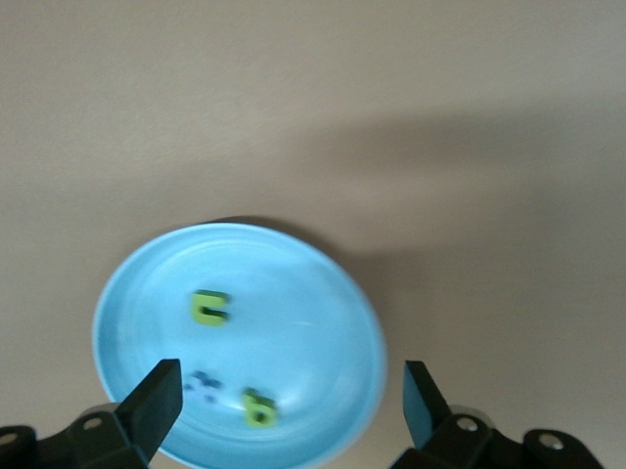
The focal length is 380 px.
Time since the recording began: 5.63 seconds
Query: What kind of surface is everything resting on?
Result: A plain beige-grey surface
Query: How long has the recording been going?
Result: The recording has been going for 5.63 seconds.
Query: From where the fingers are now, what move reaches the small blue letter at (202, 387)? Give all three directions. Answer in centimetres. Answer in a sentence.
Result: The move that takes the tool tip to the small blue letter at (202, 387), in its own frame, is 7.6 cm left, 6.2 cm down and 11.9 cm forward.
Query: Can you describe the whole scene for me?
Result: A round blue plate sits on a plain, pale surface with a few small green and blue letter-like pieces on it. Two dark gripper fingers reach in from the bottom of the view, and soft shadows fall to the right of the plate.
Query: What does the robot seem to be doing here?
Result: Handling small toy letters
